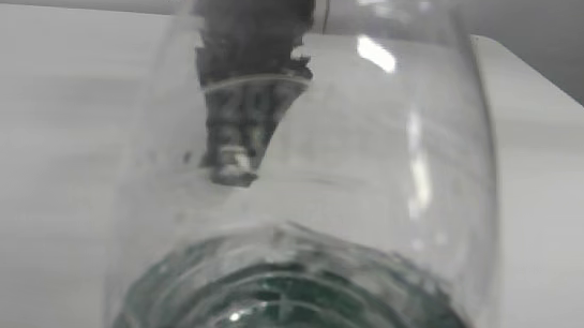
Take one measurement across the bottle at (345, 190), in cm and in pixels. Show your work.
Real size ≈ 22.4 cm
Edges: (119, 190), (495, 190)
Apparent size = 495 - 119 = 376 px
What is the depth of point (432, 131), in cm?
38.9
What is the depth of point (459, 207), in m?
0.307
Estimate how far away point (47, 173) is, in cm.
30.8
